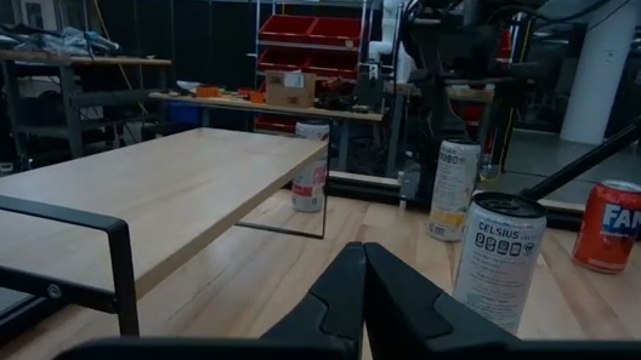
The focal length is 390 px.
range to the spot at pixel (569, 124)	4.081m.
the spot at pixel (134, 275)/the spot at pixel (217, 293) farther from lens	The spot at pixel (217, 293).
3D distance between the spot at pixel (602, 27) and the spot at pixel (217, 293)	4.841m.
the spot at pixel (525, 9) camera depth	0.496m.
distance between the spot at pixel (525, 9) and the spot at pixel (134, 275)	0.534m.
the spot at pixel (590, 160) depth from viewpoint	0.665m.
